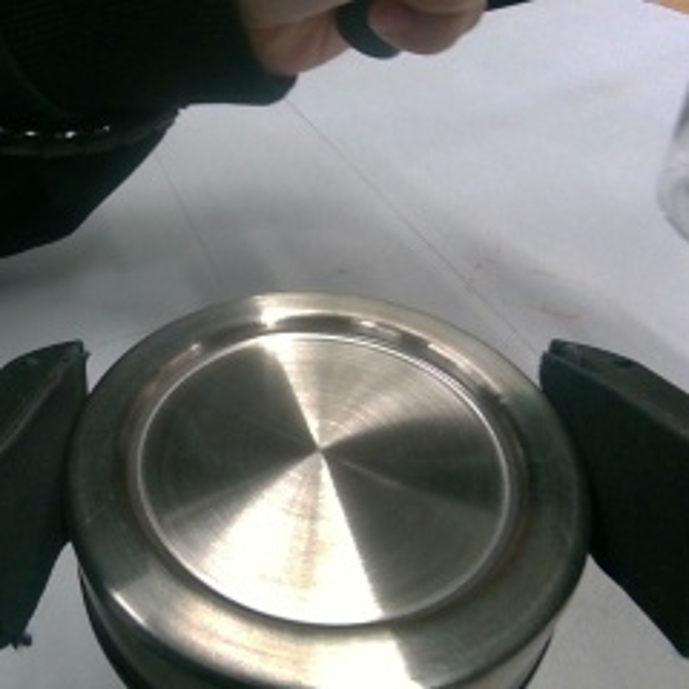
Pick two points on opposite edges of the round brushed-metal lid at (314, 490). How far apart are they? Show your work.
True span ≈ 6.4 cm
Edge pixels: (70, 490), (578, 490)
Span in the image = 578 - 70 = 508 px
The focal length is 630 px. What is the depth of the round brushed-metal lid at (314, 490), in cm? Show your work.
Depth = focal length · true span / span in the image = 630 · 6.4 / 508 = 7.9 cm
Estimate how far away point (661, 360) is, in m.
0.218
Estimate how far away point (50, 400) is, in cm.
8.0
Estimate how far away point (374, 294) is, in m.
0.258
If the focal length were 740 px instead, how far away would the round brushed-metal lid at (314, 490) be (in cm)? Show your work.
Depth = focal length · true span / span in the image = 740 · 6.4 / 508 = 9.3 cm
